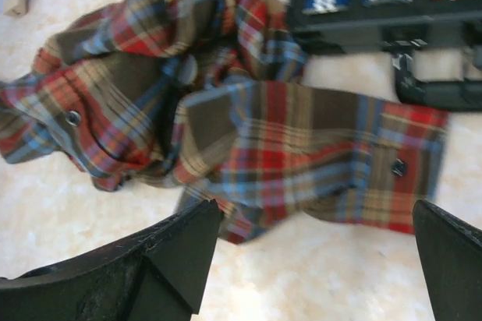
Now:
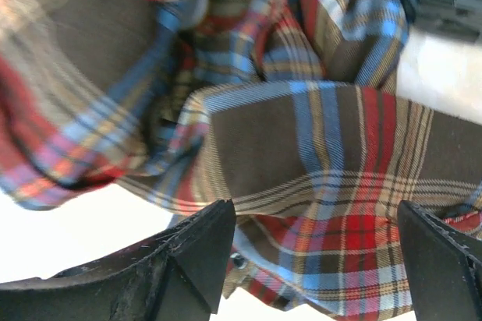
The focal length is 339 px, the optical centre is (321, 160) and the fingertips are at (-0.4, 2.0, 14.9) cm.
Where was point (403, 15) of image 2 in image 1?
[298, 47]
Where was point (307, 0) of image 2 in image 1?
[243, 51]
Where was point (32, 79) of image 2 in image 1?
[101, 102]
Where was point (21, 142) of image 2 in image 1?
[94, 132]
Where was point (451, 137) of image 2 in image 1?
[328, 101]
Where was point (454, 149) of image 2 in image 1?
[331, 108]
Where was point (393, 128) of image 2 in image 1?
[286, 99]
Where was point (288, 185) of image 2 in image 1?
[226, 136]
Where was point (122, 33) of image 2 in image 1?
[142, 73]
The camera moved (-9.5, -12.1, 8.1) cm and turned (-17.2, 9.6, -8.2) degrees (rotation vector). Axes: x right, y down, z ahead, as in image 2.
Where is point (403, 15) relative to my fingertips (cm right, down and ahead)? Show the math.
Match in image 1: (298, 47)
Lens distortion: small
Corrected for the turn = (298, 47) rotated by (17.2, -9.6, 8.2) degrees = (259, -95)
Shift in x = 259 − 403 = -144 px
Pixels from centre = 259 − 321 = -62 px
Depth = (focal length × move right − pixels from centre × move ahead) / shift = (339 × (-9.5) − (-62) × 8.1) / (-144) = (-3220.5 − (-502.2)) / (-144) = -2718.3 / (-144) = 18.9 cm
Right of the camera = (x − centre x) × depth / focal length = (403 − 321) × 18.9 / 339 = 4.6 cm
Down from the camera = (y − centre y) × depth / focal length = (15 − 160) × 18.9 / 339 = -8.1 cm
From the fingertips = (right, down, depth) − fingertips = (4.6, -8.1, 18.9) − (-0.4, 2.0, 14.9) = (5.0, -10.1, 4.0) cm
Is that point where the fingertips would close? no
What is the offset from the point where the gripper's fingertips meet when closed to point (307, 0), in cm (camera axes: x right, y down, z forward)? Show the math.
Match in image 1: (243, 51)
Lens distortion: small
Corrected for the turn = (243, 51) rotated by (17.2, -9.6, 8.2) degrees = (189, -106)
Shift in x = 189 − 307 = -118 px
Pixels from centre = 189 − 321 = -132 px
Depth = (focal length × move right − pixels from centre × move ahead) / shift = (339 × (-9.5) − (-132) × 8.1) / (-118) = (-3220.5 − (-1069.2)) / (-118) = -2151.3 / (-118) = 18.2 cm
Right of the camera = (x − centre x) × depth / focal length = (307 − 321) × 18.2 / 339 = -0.8 cm
Down from the camera = (y − centre y) × depth / focal length = (0 − 160) × 18.2 / 339 = -8.6 cm
From the fingertips = (right, down, depth) − fingertips = (-0.8, -8.6, 18.2) − (-0.4, 2.0, 14.9) = (-0.4, -10.6, 3.3) cm
Is that point where the fingertips would close? no
